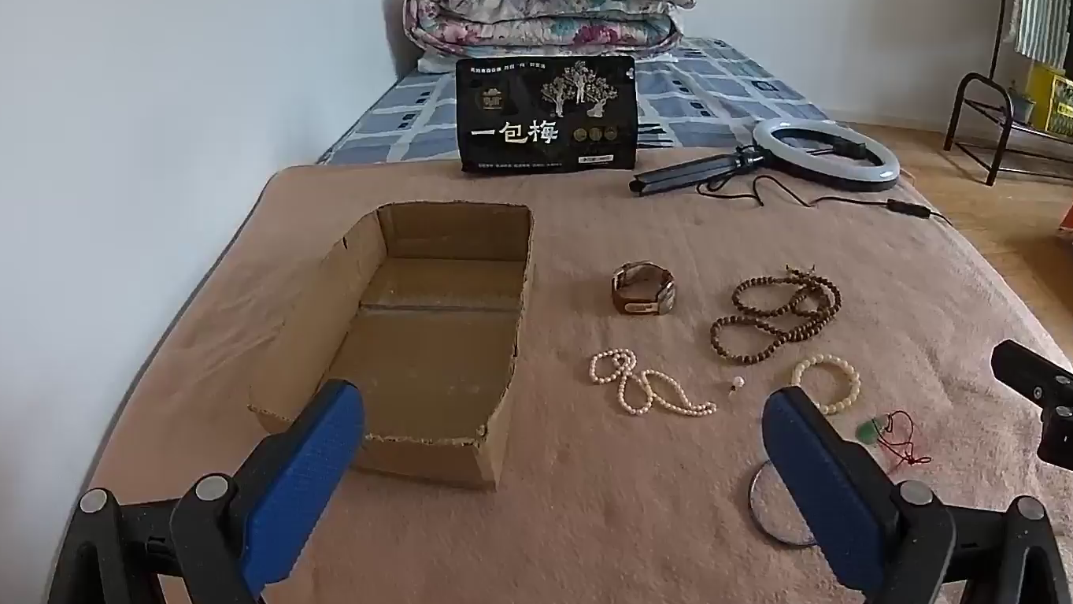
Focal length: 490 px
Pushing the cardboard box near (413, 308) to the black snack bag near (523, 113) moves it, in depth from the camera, farther
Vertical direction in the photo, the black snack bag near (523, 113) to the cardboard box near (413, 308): down.
